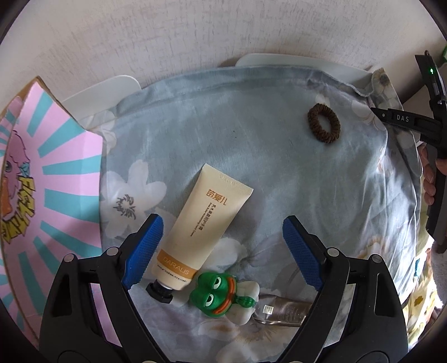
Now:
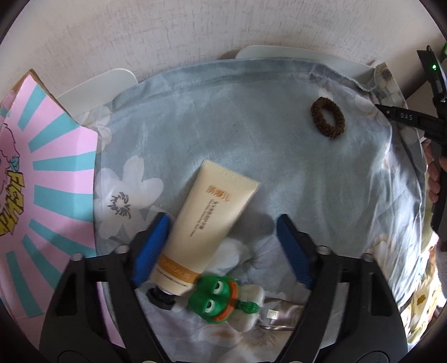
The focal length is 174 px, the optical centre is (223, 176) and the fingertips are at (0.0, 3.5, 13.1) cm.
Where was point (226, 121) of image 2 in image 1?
[226, 127]
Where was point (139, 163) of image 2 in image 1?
[144, 167]
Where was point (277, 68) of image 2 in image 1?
[275, 75]
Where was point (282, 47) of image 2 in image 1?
[281, 54]
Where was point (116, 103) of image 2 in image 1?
[120, 107]
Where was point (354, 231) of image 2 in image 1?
[347, 233]
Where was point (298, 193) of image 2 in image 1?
[293, 196]
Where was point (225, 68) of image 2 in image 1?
[225, 76]
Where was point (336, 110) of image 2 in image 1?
[332, 117]
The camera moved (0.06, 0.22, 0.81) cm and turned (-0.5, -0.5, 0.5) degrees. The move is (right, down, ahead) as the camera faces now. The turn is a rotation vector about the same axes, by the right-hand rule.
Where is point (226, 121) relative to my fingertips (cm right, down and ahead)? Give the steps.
In image 1: (226, 127)
Lens distortion: small
With the camera's turn undone = (226, 127) rotated by (0.5, 0.5, -0.5) degrees = (227, 125)
Shift in y = 125 - 121 = 4 px, too small to triangulate
Estimated depth ≈ 14.9 cm
Right of the camera ≈ 0.3 cm
Down from the camera ≈ -4.9 cm
From the fingertips = (right, down, depth) - fingertips = (0.3, -4.9, 14.9) - (0.0, 3.5, 13.1) = (0.3, -8.4, 1.8) cm
Between the fingers? no
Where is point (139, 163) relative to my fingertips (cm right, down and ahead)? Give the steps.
In image 1: (144, 167)
Lens distortion: small
With the camera's turn undone = (144, 167) rotated by (0.5, 0.5, -0.5) degrees = (146, 166)
Shift in x = 146 - 139 = 7 px, too small to triangulate
Estimated depth ≈ 13.4 cm
Right of the camera ≈ -7.1 cm
Down from the camera ≈ -1.1 cm
From the fingertips = (right, down, depth) - fingertips = (-7.1, -1.1, 13.4) - (0.0, 3.5, 13.1) = (-7.1, -4.6, 0.3) cm
Between the fingers? no
